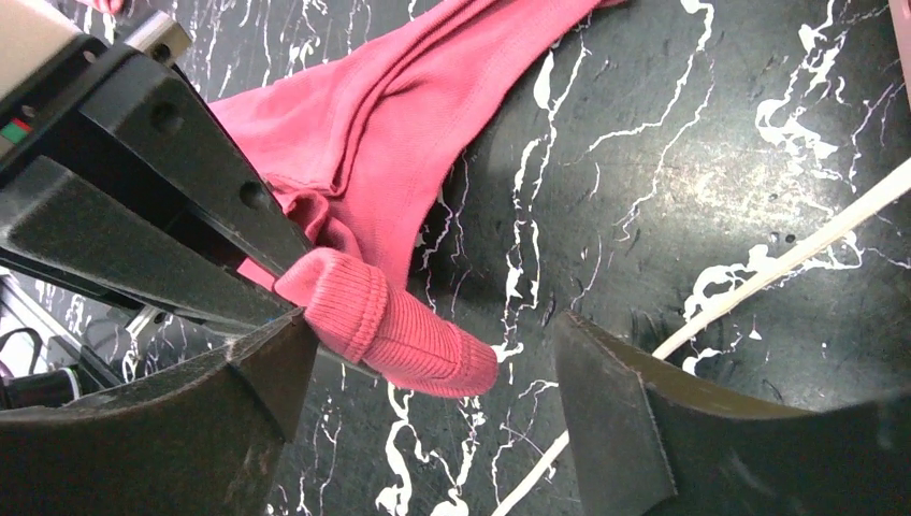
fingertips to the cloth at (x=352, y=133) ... 179mm
